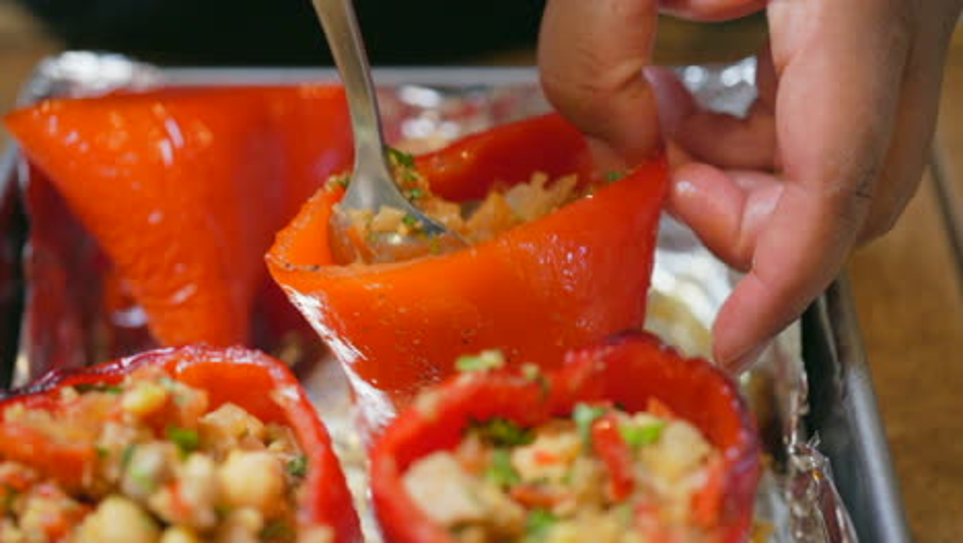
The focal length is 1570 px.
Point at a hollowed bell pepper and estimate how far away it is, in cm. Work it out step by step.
Position in the image: (482, 280)
Opposite edges: (313, 321), (659, 210)
Size in pixels = √((659 - 313)² + (321 - 210)²) = 363 px
Real size ≈ 7.5 cm
Distance = focal length × real size / size in pixels = 1570 × 7.5 / 363 = 32.4 cm
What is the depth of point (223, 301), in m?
0.404
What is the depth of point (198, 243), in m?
0.400
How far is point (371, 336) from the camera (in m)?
0.322
